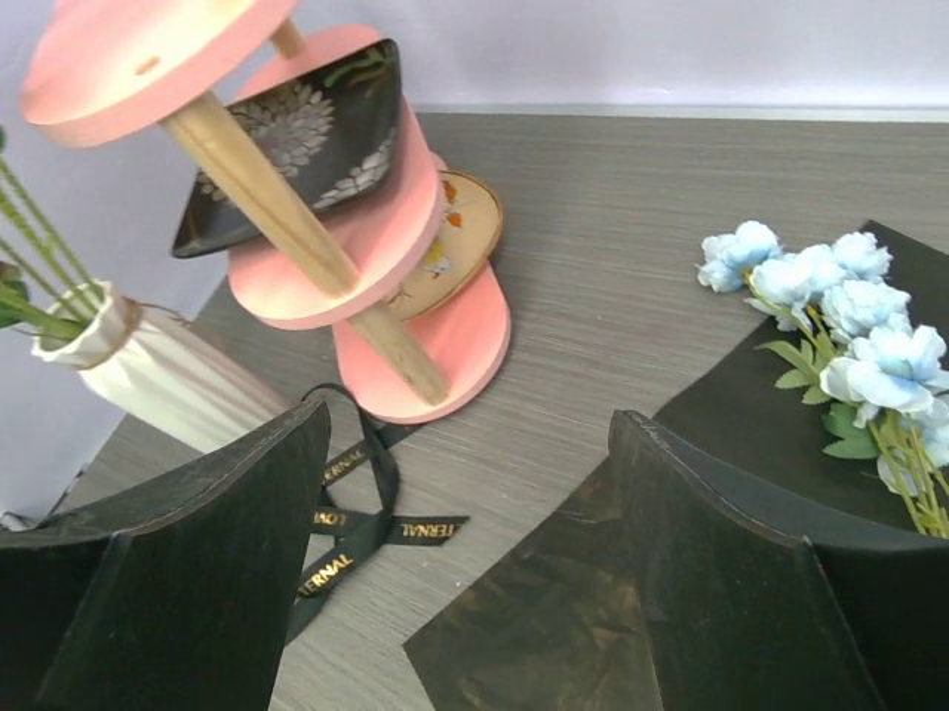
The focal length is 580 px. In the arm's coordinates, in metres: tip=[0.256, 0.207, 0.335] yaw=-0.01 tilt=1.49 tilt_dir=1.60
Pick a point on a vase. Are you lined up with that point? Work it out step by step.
Vase: at (140, 356)
Where the gripper would land if lowered straight down: (643, 629)
Error right in the picture ≈ -0.307 m
Error up in the picture ≈ 0.166 m
Picture right, in the arm's axes = (cos(yaw), sin(yaw)) = (cos(-0.01), sin(-0.01)) = (1.000, -0.010)
Picture up, in the arm's axes = (-sin(yaw), cos(yaw)) = (0.010, 1.000)
Move = error right × picture right + error up × picture up = -0.307 × (1.000, -0.010) + 0.166 × (0.010, 1.000) = (-0.305, 0.169) m
Target = tip + move = (0.256, 0.207) + (-0.305, 0.169) = (-0.049, 0.376) m
Distance to move = √((-0.305)² + 0.169²) = 0.349 m
Lined up (within 0.02 m)? 0.349 ≥ 0.02, so no
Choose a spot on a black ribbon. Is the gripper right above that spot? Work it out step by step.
Black ribbon: at (358, 532)
Where the gripper would land if lowered straight down: (643, 629)
Error right in the picture ≈ -0.222 m
Error up in the picture ≈ 0.084 m
Picture right, in the arm's axes = (cos(yaw), sin(yaw)) = (cos(-0.01), sin(-0.01)) = (1.000, -0.010)
Picture up, in the arm's axes = (-sin(yaw), cos(yaw)) = (0.010, 1.000)
Move = error right × picture right + error up × picture up = -0.222 × (1.000, -0.010) + 0.084 × (0.010, 1.000) = (-0.221, 0.086) m
Target = tip + move = (0.256, 0.207) + (-0.221, 0.086) = (0.035, 0.293) m
Distance to move = √((-0.221)² + 0.086²) = 0.237 m
Lined up (within 0.02 m)? 0.237 ≥ 0.02, so no
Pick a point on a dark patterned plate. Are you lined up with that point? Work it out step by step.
Dark patterned plate: at (323, 125)
Where the gripper would land if lowered straight down: (643, 629)
Error right in the picture ≈ -0.176 m
Error up in the picture ≈ 0.360 m
Picture right, in the arm's axes = (cos(yaw), sin(yaw)) = (cos(-0.01), sin(-0.01)) = (1.000, -0.010)
Picture up, in the arm's axes = (-sin(yaw), cos(yaw)) = (0.010, 1.000)
Move = error right × picture right + error up × picture up = -0.176 × (1.000, -0.010) + 0.360 × (0.010, 1.000) = (-0.172, 0.362) m
Target = tip + move = (0.256, 0.207) + (-0.172, 0.362) = (0.084, 0.569) m
Distance to move = √((-0.172)² + 0.362²) = 0.401 m
Lined up (within 0.02 m)? 0.401 ≥ 0.02, so no
